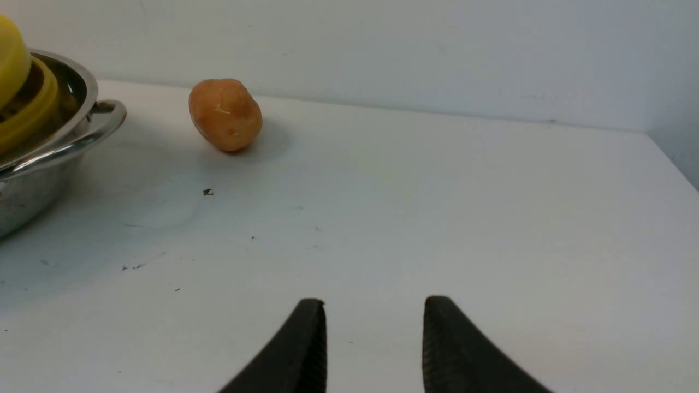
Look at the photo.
A grasp on the potato @ (226, 114) requires a jaw opening of about 2.3 inches.
The z-distance from the camera to the potato @ (226, 114) is 17.1 inches.
The pot @ (65, 148) sits 12.4 inches from the camera.
